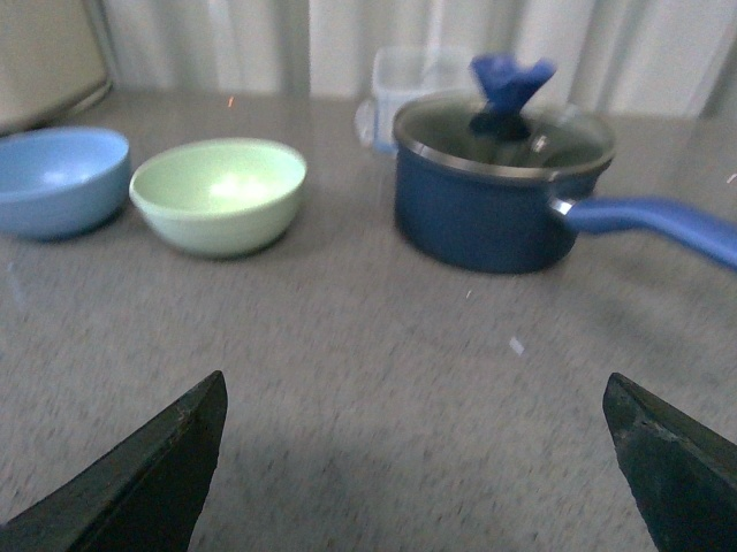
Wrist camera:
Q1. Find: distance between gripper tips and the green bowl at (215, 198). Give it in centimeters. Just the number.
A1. 36.3

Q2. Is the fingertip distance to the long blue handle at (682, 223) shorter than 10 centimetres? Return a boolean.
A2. false

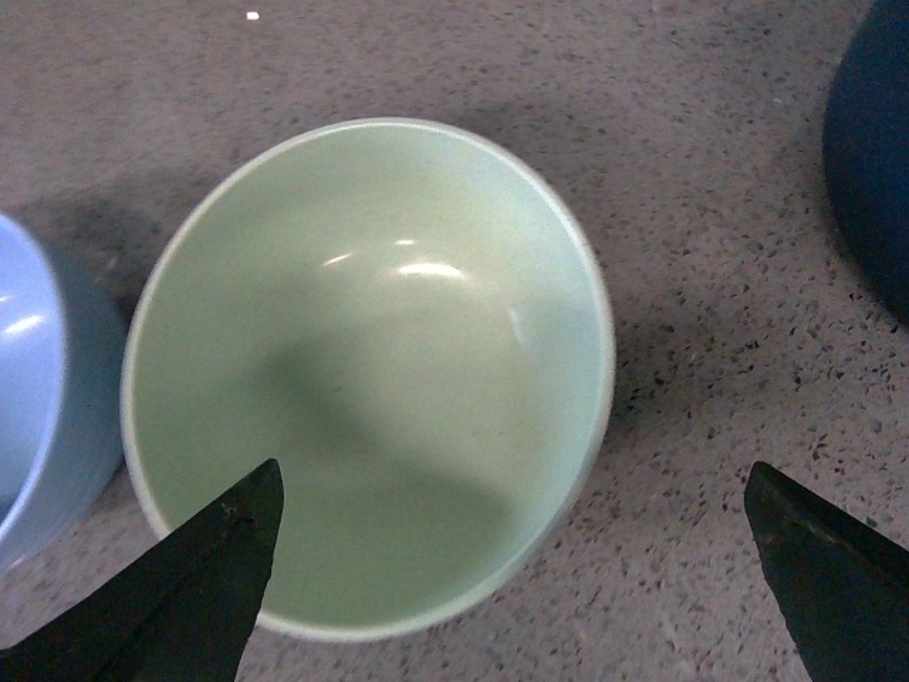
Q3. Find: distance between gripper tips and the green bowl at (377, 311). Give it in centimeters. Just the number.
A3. 10.7

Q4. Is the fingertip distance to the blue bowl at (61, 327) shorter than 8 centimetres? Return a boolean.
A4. false

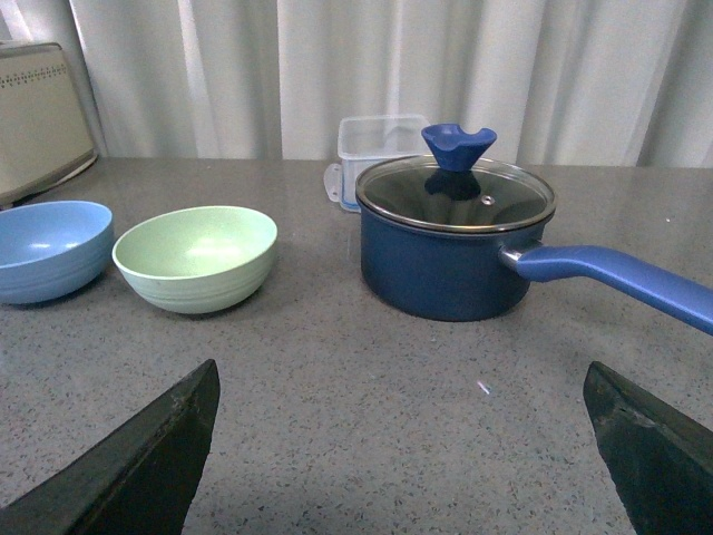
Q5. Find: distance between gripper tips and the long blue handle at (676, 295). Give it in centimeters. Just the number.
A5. 21.3

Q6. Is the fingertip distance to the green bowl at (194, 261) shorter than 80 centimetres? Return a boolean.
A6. true

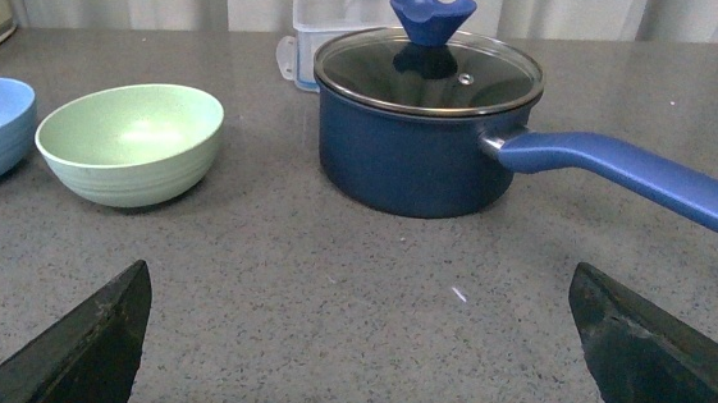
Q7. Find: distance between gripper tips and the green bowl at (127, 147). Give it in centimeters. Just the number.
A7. 37.0

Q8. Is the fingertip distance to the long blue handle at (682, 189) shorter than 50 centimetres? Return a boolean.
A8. true

